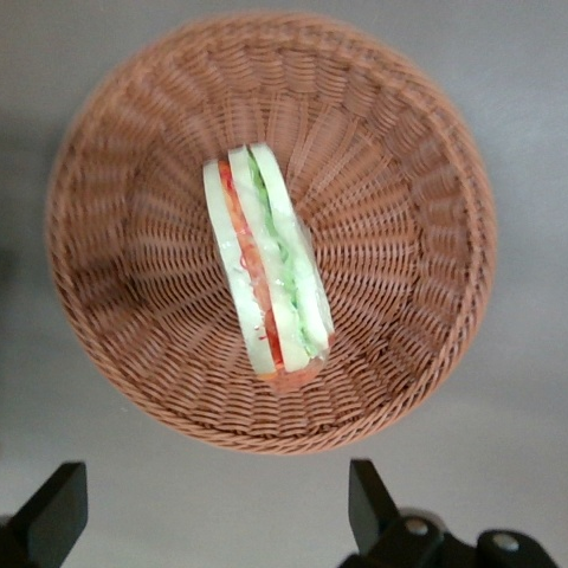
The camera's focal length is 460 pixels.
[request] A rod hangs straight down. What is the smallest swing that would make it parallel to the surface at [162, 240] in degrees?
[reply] 79
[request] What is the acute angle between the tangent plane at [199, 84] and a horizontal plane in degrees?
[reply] 53
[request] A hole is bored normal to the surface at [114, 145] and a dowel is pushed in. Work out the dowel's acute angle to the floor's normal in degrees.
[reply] 51
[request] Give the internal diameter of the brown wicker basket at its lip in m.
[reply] 0.273
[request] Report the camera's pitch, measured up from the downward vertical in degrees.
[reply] 18
